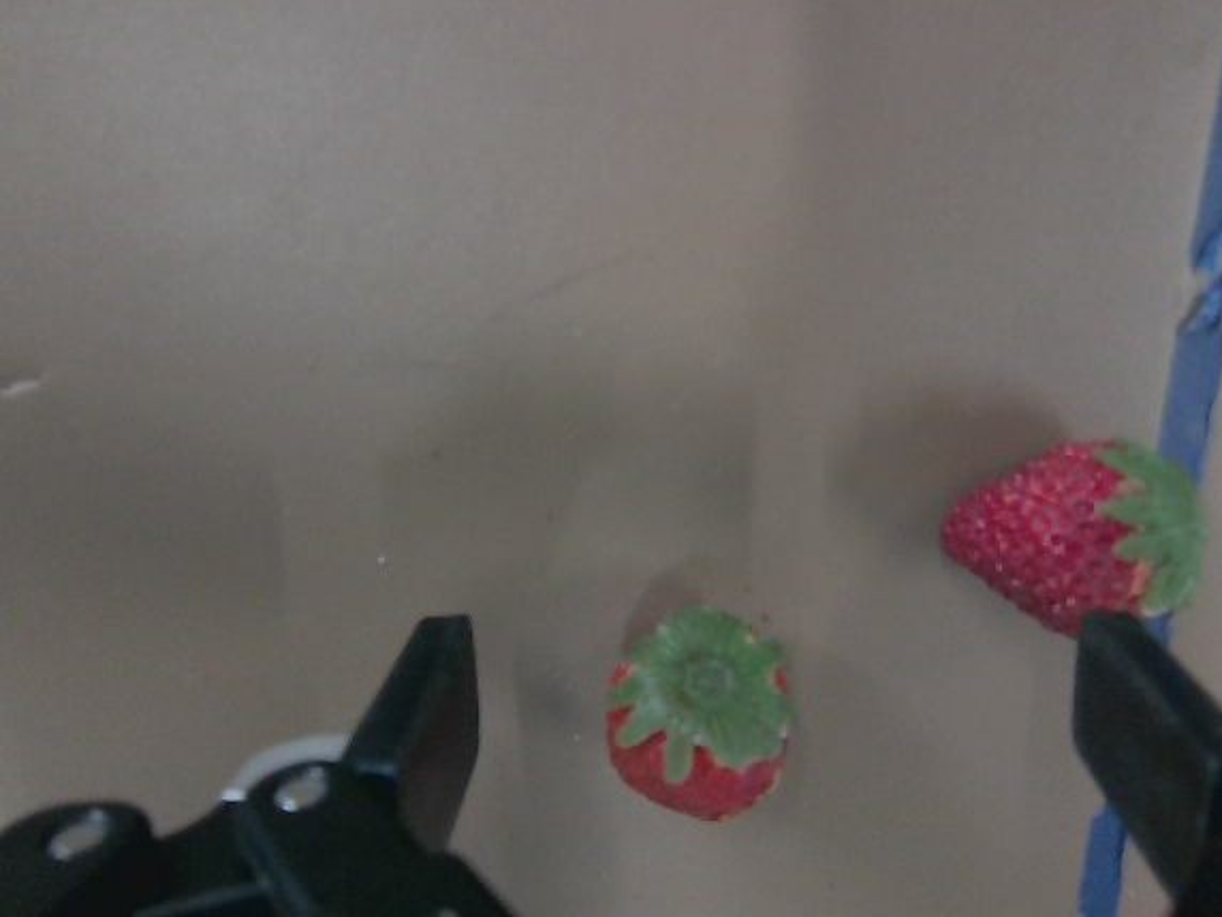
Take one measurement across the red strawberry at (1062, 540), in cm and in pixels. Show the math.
Real size: about 3.7 cm
Opposite edges: (963, 565), (1199, 507)
Size in the image = sqrt((1199 - 963)^2 + (565 - 507)^2) = 243 px
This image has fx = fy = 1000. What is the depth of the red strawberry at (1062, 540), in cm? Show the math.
Depth = focal length * real size / size in the image = 1000 * 3.7 / 243 = 15.2 cm
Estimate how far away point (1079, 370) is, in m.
0.170
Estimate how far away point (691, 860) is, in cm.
19.3
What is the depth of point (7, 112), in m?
0.134
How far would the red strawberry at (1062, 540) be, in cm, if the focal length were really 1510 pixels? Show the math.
Depth = focal length * real size / size in the image = 1510 * 3.7 / 243 = 23.0 cm
